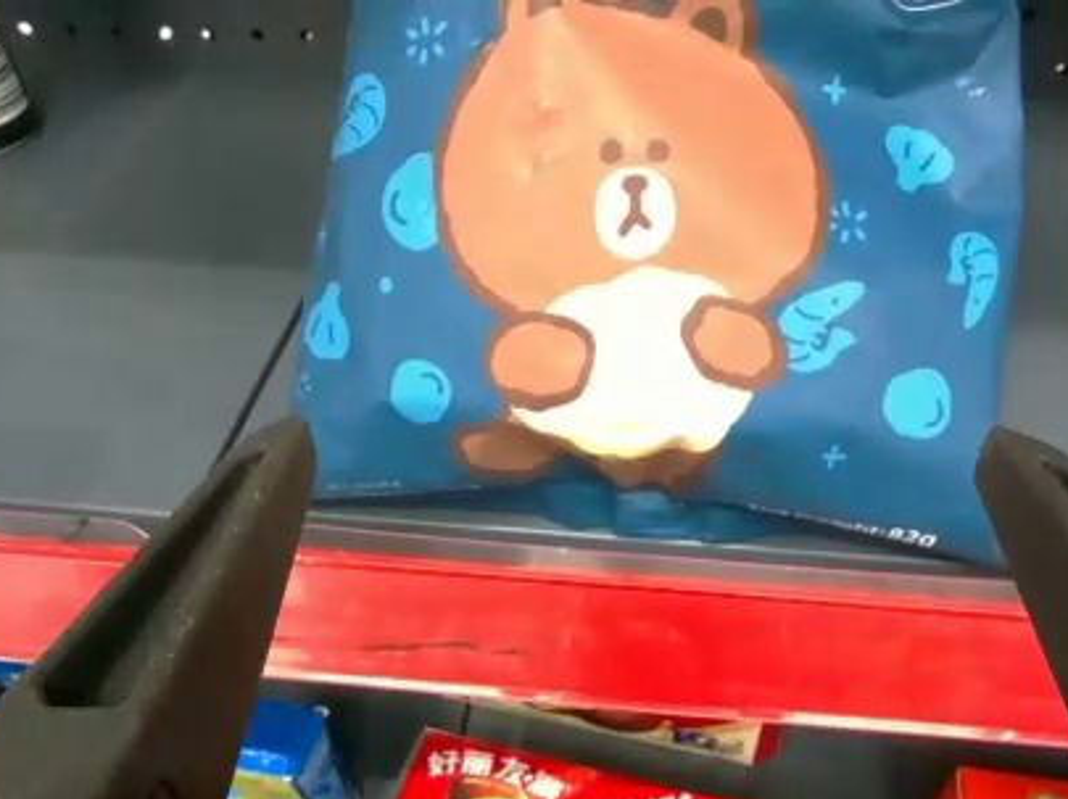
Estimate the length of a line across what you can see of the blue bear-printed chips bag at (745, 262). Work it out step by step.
Physical size ≈ 16.3 cm
Edges: (323, 233), (1007, 281)
Apparent size = √((1007 - 323)² + (281 - 233)²) = 686 px
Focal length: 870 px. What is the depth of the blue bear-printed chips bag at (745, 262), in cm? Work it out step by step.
Distance = focal length × physical size / apparent size = 870 × 16.3 / 686 = 20.7 cm
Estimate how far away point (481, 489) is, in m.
0.225
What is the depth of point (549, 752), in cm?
62.1
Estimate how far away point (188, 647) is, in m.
0.081
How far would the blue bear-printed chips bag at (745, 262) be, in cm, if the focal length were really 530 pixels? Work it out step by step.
Distance = focal length × physical size / apparent size = 530 × 16.3 / 686 = 12.6 cm
